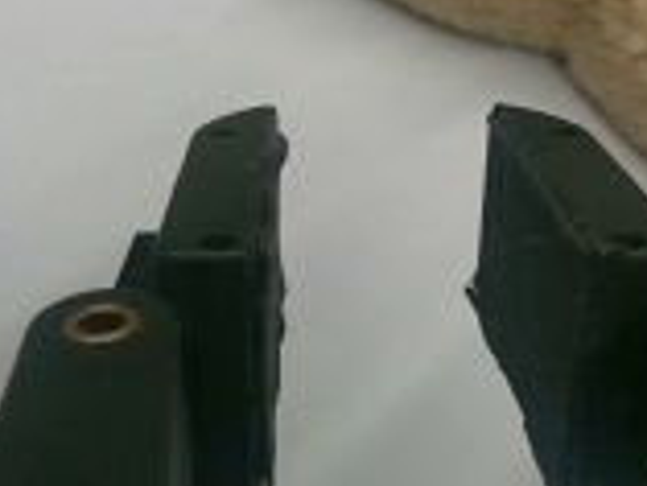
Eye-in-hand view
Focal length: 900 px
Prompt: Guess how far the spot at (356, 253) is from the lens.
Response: About 0.170 metres from the camera.

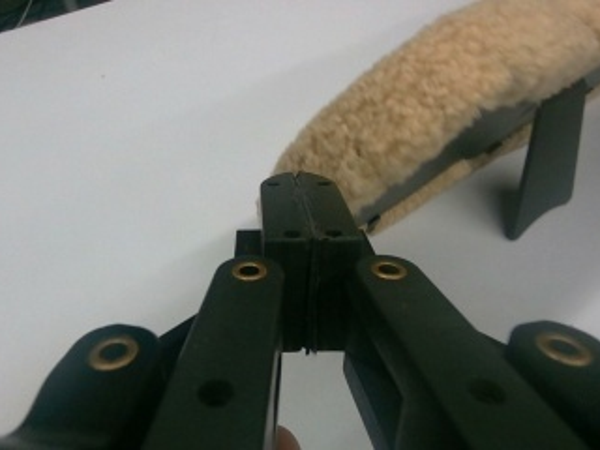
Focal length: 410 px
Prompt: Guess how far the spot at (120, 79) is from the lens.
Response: About 0.295 metres from the camera.

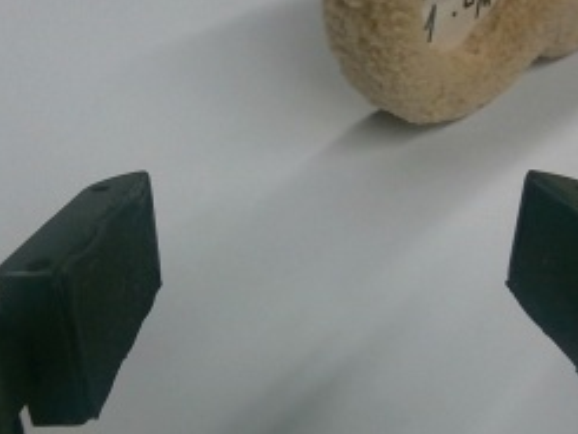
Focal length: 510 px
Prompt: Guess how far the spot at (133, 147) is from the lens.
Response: About 0.194 metres from the camera.

